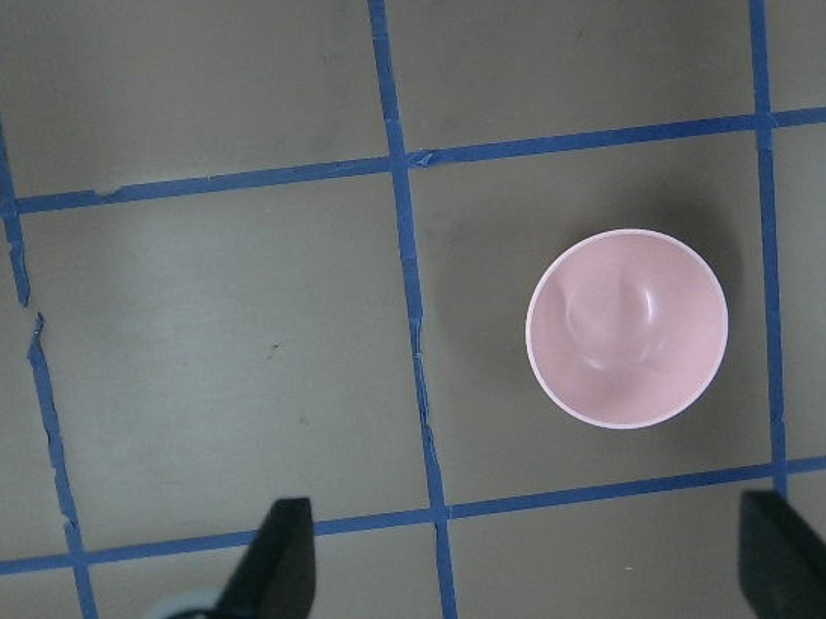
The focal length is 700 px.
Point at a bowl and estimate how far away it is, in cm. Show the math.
Location: (625, 313)
Endpoints: (626, 230), (626, 428)
Size in the image = 428 − 230 = 198 px
Actual size ≈ 11.7 cm
Depth = focal length × actual size / size in the image = 700 × 11.7 / 198 = 41.4 cm
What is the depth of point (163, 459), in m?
0.459
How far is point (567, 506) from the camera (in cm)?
47.8
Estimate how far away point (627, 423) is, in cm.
41.5
